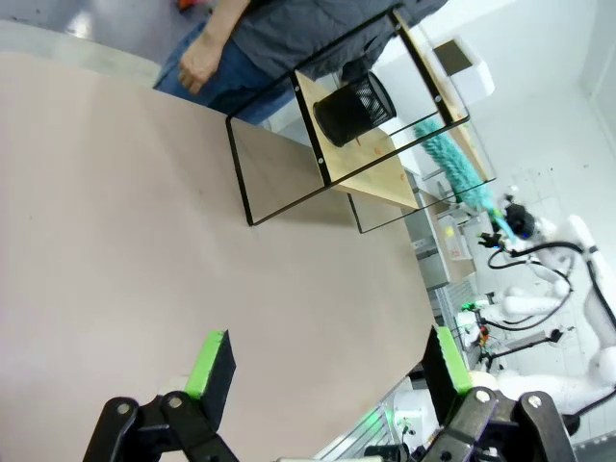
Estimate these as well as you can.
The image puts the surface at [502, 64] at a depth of 2.6 m.
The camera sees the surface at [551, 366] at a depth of 2.8 m.
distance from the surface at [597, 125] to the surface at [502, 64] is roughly 1.4 m
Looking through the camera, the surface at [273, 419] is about 0.5 m away.
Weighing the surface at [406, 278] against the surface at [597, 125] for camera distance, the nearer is the surface at [406, 278].
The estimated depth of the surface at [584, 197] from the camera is 2.8 m.
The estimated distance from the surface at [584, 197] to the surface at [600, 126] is 0.9 m.
